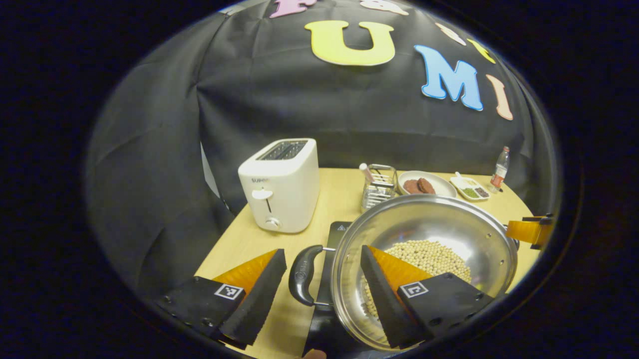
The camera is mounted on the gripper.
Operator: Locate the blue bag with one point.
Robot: I don't see a blue bag.
